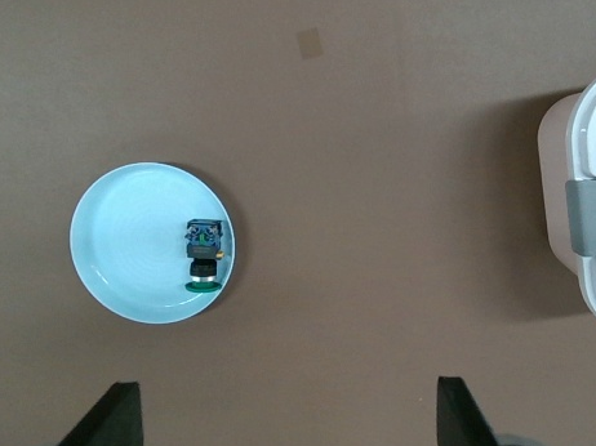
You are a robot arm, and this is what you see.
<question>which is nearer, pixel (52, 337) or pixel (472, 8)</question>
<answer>Pixel (472, 8).</answer>
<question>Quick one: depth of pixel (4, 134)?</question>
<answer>568 mm, roughly.</answer>
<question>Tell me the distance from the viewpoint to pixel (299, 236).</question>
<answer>569 mm, roughly.</answer>
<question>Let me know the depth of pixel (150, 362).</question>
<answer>Its depth is about 613 mm.</answer>
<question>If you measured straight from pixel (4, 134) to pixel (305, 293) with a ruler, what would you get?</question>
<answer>381 mm</answer>
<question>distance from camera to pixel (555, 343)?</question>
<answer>Depth: 574 mm.</answer>
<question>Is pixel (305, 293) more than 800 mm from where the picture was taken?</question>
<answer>no</answer>
